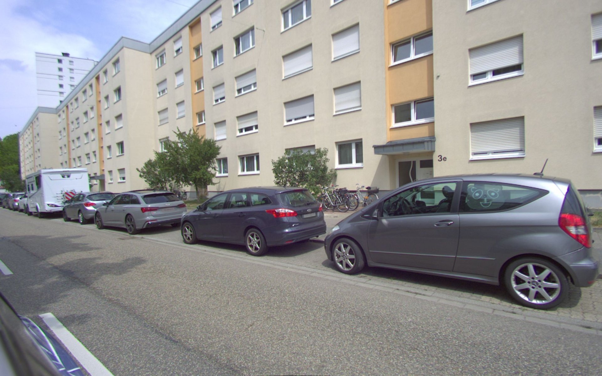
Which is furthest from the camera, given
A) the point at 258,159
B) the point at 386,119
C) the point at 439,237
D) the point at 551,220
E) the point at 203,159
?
the point at 258,159

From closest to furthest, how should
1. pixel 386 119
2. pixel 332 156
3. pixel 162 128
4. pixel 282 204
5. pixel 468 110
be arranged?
pixel 282 204
pixel 468 110
pixel 386 119
pixel 332 156
pixel 162 128

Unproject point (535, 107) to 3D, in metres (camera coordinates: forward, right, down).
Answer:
(10.53, 8.06, -2.61)

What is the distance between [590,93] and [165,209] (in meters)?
14.0

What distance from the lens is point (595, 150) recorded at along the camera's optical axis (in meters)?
9.55

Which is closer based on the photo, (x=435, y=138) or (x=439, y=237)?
(x=439, y=237)

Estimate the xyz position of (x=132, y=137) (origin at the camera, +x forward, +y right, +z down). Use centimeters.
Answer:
(3140, -1645, -486)

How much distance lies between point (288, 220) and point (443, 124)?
9191 mm

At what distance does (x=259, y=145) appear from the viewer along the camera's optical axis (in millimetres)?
20747

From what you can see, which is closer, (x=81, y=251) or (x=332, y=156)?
(x=81, y=251)

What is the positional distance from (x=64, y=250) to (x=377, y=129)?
12.5 meters

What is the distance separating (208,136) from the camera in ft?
82.8

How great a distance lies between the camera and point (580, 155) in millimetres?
9799

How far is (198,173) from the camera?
1970 cm

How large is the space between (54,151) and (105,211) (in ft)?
191

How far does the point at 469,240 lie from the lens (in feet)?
13.2

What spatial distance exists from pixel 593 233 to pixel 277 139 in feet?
55.8

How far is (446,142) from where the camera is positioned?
41.1 ft

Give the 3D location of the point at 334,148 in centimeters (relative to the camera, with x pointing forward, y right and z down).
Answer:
(1650, 198, -195)

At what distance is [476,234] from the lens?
155 inches

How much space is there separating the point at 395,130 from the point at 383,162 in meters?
1.53

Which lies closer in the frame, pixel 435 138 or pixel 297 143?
pixel 435 138

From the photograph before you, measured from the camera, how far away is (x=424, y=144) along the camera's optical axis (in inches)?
475
